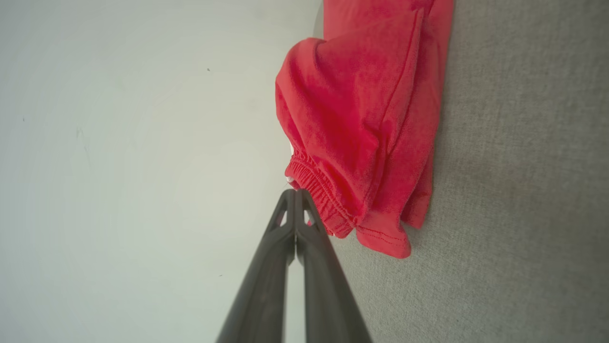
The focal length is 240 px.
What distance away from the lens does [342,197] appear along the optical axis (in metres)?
0.195

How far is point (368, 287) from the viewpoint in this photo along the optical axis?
31.9 centimetres

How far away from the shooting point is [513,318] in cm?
15.6

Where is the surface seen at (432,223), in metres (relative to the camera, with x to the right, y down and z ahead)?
(0.121, 0.050, 0.215)

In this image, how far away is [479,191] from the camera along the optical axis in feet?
0.574

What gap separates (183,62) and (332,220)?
46.8 centimetres

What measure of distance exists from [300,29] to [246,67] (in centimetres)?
14.4

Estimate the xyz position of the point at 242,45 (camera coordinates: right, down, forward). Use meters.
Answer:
(-0.127, -0.261, 0.487)

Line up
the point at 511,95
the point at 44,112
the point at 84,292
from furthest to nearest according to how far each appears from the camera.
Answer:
1. the point at 84,292
2. the point at 44,112
3. the point at 511,95

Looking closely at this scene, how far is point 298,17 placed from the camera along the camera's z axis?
491 millimetres

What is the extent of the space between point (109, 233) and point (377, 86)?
2.241ft

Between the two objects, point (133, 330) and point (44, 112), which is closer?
point (44, 112)

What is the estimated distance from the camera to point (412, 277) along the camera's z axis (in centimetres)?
24.4

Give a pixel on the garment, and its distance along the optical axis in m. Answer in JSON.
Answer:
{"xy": [362, 124], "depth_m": 0.183}

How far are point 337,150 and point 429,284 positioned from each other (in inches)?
6.40

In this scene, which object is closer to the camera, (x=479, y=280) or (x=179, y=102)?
(x=479, y=280)

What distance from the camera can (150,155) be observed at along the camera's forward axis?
1.695ft

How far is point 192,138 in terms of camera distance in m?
0.523
